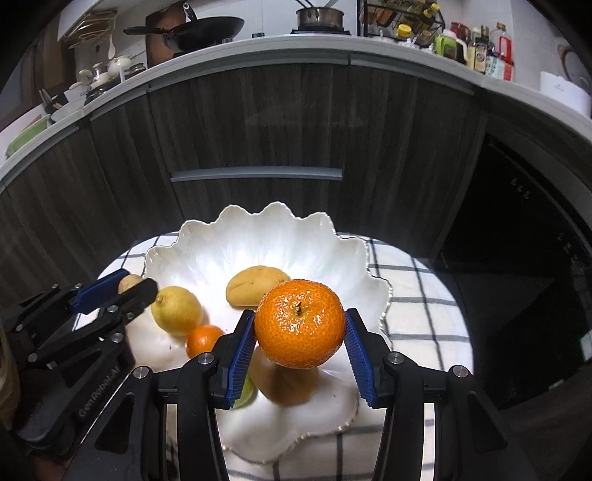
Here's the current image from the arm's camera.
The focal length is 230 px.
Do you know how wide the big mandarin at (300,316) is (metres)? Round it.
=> My estimate is 0.04m.
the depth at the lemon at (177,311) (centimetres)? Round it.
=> About 20cm from the camera.
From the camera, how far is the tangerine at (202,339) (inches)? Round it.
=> Roughly 7in from the viewpoint.
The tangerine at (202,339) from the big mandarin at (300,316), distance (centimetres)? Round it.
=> Estimated: 14cm.
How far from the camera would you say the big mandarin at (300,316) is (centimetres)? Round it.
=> I'd say 10cm.
